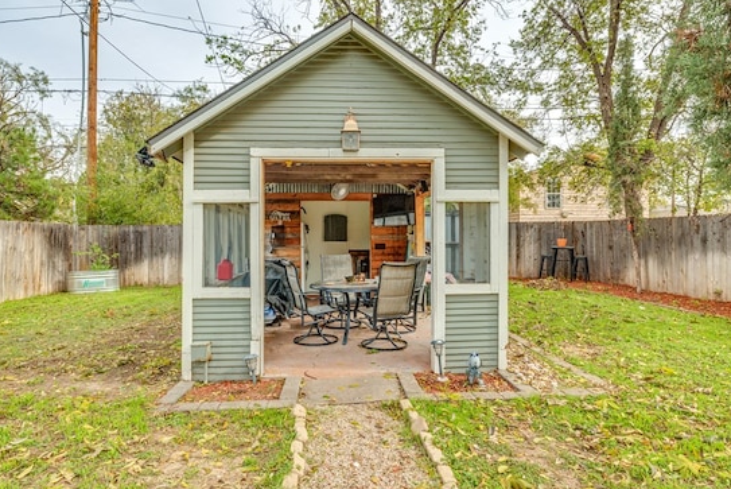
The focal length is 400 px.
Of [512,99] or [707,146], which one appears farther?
[512,99]

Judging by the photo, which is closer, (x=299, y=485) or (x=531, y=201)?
(x=299, y=485)

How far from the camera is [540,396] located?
12.6ft

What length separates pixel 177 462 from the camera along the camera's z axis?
274cm

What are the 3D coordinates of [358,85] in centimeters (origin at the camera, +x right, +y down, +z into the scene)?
(-8, -174, 440)

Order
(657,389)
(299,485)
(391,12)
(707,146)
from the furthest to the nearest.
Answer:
(391,12) > (707,146) > (657,389) > (299,485)

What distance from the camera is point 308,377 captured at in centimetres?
433

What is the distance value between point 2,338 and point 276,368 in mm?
4504

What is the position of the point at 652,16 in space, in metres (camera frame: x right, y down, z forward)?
(7.57, -6.03, 10.94)

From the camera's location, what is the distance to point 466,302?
4.55 metres

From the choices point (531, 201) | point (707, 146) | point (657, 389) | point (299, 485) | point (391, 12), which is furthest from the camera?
point (531, 201)

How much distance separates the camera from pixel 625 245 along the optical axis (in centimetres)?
1113

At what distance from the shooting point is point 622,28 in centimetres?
1125

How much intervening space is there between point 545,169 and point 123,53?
1348 centimetres

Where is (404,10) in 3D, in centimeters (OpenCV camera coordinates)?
(110, -671, 1154)

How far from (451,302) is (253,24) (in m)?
9.75

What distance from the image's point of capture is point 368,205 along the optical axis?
1077 centimetres

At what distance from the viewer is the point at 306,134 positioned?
171 inches

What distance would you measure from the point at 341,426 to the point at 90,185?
10770mm

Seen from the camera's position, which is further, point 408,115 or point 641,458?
point 408,115

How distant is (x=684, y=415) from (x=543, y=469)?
1714 mm

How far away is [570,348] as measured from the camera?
5.60 m

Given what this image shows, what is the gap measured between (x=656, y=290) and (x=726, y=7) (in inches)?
242
